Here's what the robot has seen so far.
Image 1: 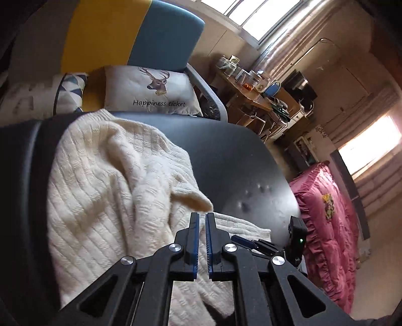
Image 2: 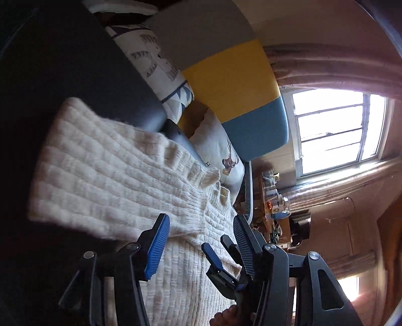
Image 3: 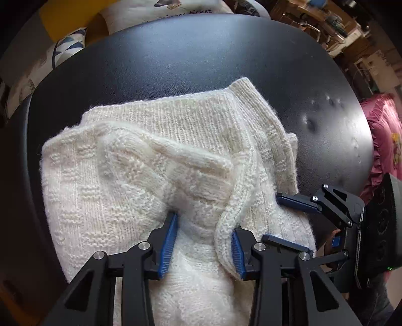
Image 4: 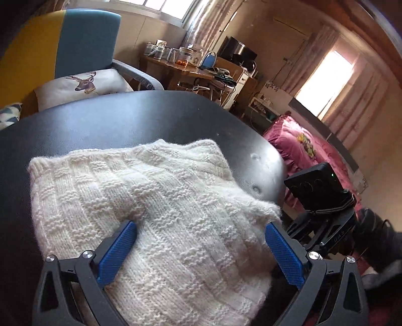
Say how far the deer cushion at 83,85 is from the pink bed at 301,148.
About 1271mm apart.

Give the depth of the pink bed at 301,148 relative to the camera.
I'd estimate 847mm.

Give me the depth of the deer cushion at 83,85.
451mm or so.

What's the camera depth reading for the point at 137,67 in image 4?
Looks like 1025mm.

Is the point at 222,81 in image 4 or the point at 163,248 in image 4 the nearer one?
The point at 163,248 in image 4 is closer.

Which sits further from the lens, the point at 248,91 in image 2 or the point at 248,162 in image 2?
The point at 248,162 in image 2 is further.

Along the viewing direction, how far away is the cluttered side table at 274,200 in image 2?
Maybe 1410mm.

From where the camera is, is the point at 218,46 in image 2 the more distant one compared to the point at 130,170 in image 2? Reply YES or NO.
YES

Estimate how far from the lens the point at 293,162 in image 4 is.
It's about 830mm away.

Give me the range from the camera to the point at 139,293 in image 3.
Depth: 49mm.

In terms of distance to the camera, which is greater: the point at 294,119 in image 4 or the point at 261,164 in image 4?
the point at 294,119 in image 4

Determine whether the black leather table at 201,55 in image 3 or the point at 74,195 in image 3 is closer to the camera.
The point at 74,195 in image 3, I think.

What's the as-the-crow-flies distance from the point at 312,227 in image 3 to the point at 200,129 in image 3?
236mm or so.

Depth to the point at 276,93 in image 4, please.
The point at 276,93 in image 4 sits about 2206mm away.

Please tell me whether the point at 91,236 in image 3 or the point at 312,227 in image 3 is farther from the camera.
It's the point at 312,227 in image 3.

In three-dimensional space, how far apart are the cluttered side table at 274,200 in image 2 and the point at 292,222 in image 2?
They're about 1285mm apart.

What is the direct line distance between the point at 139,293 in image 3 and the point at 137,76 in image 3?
Best guess: 270mm.

